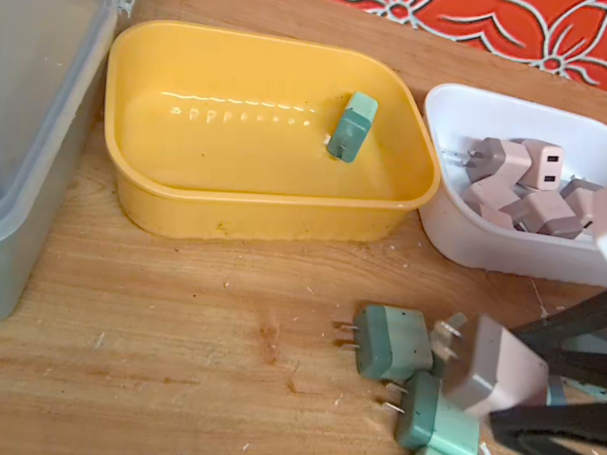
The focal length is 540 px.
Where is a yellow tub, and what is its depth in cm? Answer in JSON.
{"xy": [258, 210], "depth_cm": 35.2}
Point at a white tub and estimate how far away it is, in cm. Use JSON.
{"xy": [491, 246], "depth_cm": 41.3}
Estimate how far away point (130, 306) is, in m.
0.338
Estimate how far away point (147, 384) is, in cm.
31.4
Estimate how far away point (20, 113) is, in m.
0.227
